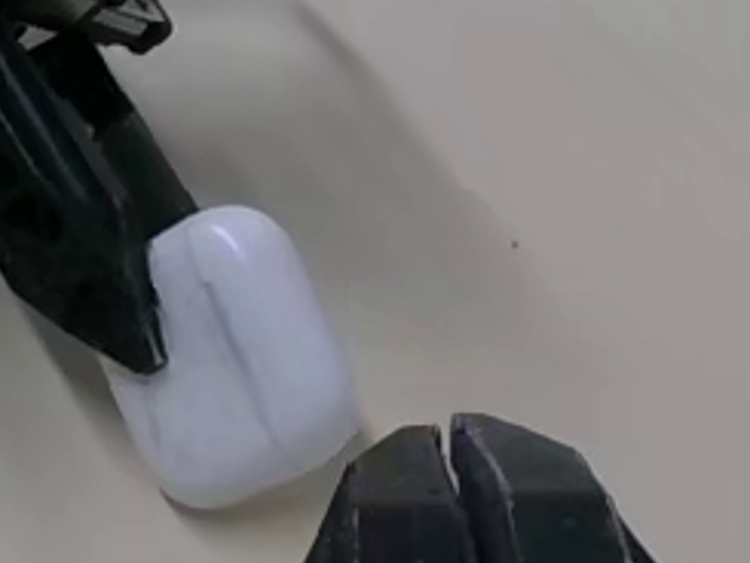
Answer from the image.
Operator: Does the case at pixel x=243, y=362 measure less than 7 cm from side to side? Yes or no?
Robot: Yes.
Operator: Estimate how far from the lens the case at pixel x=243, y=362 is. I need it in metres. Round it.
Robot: ~0.22 m.
